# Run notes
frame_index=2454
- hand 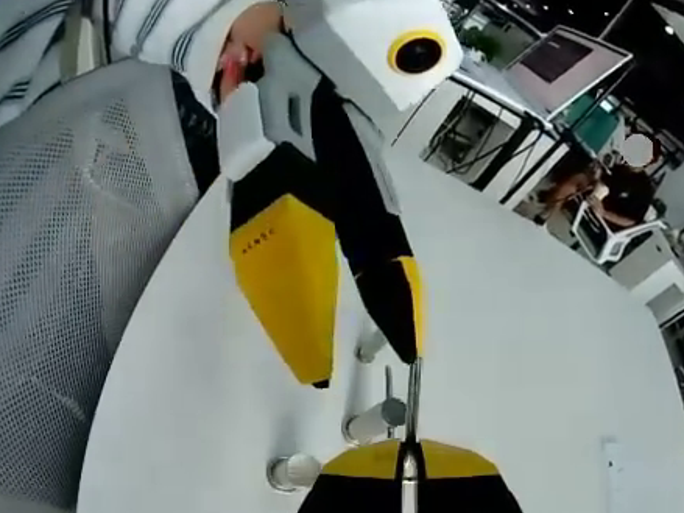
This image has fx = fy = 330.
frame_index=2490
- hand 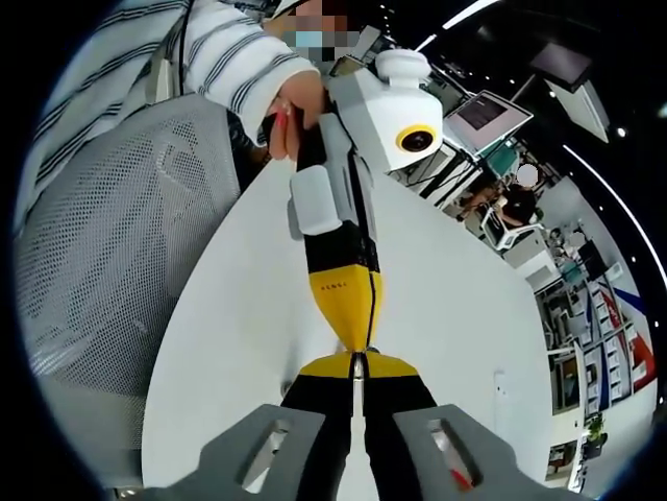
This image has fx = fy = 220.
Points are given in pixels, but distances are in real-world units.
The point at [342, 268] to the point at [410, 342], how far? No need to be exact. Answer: 25 cm
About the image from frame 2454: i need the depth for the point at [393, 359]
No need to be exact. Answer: 28 cm
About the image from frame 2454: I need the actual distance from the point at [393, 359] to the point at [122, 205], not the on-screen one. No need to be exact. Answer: 28 cm
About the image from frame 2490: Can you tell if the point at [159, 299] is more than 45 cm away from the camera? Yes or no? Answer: no
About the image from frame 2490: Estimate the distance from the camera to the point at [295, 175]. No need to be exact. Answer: 10 cm
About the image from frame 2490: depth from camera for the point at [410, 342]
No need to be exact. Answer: 30 cm
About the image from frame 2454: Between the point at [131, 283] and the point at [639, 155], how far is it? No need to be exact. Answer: 251 cm
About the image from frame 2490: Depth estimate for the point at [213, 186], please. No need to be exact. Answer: 24 cm
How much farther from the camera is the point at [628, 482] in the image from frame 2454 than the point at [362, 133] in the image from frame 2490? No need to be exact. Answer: 14 cm
